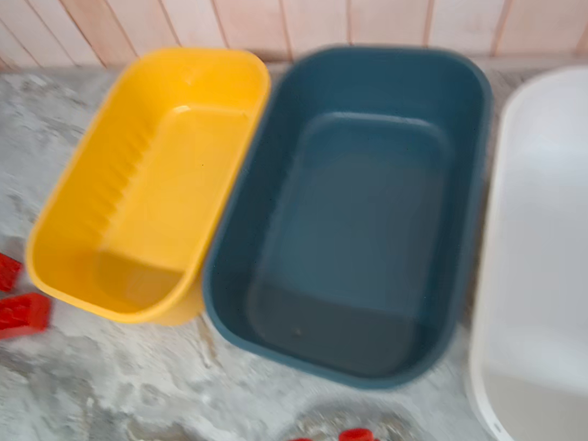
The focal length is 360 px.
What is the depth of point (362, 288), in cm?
28.7
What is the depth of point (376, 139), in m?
0.334
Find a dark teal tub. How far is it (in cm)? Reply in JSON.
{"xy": [348, 239], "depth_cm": 30.4}
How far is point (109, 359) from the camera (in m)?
0.323
